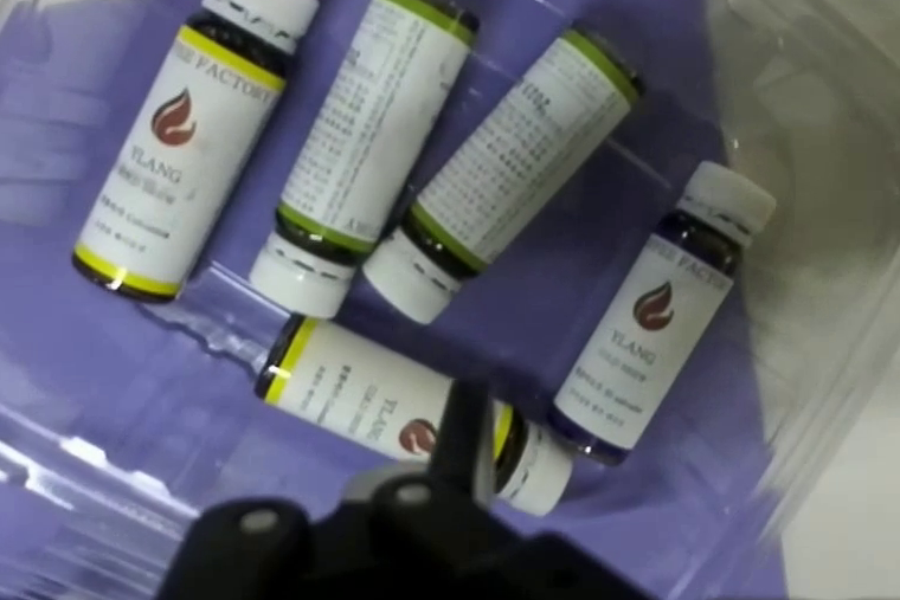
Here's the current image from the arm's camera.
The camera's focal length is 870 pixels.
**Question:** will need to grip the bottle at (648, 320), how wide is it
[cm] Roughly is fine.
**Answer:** 2

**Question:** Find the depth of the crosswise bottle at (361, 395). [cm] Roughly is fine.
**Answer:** 20

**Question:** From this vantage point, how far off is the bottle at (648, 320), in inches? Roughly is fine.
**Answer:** 8

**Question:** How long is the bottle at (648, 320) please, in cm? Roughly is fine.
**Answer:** 8

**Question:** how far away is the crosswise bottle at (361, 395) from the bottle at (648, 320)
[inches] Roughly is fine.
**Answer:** 3

